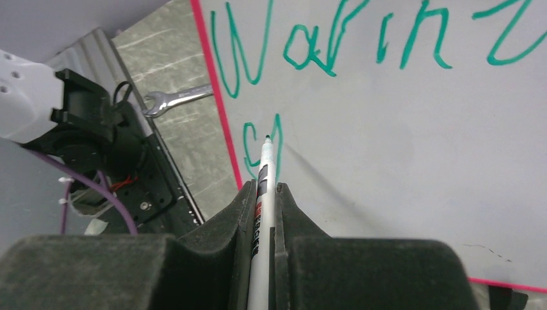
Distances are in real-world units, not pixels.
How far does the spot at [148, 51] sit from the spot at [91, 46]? 12.6 cm
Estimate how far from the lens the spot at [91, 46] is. 51.2 cm
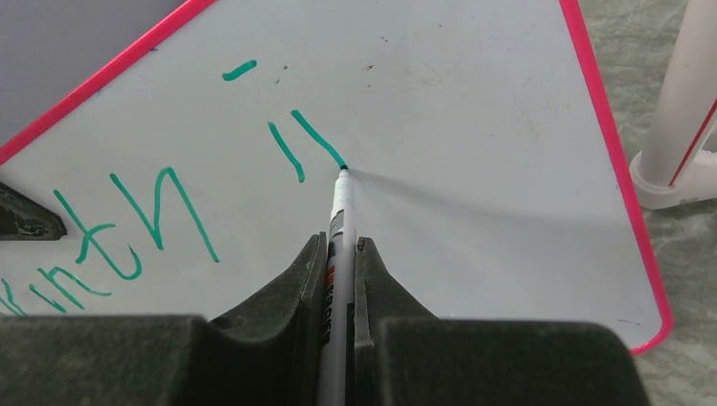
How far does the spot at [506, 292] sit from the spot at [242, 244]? 14.5 cm
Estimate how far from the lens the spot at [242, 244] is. 21.7 cm
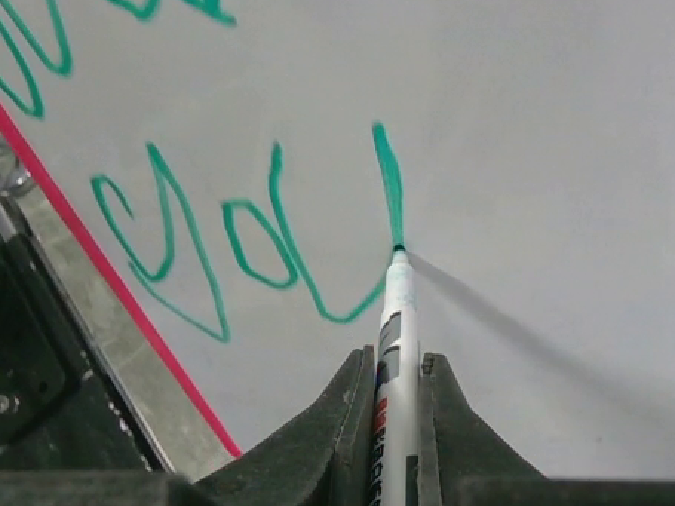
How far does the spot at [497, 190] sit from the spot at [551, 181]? 1.4 cm
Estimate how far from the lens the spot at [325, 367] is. 23.5 cm
